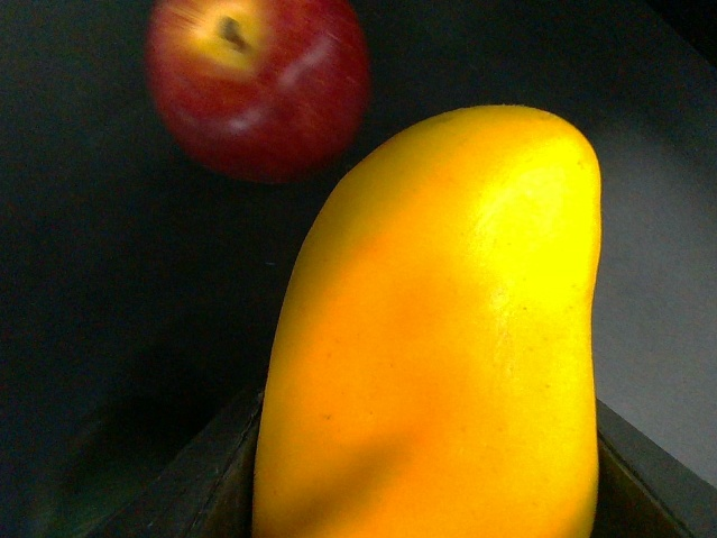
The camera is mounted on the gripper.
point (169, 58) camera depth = 5.7 inches
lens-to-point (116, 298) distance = 8.0 inches
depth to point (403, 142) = 3.1 inches
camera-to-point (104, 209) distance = 8.2 inches
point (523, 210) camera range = 2.7 inches
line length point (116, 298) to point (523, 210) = 7.6 inches
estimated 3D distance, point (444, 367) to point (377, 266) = 0.7 inches
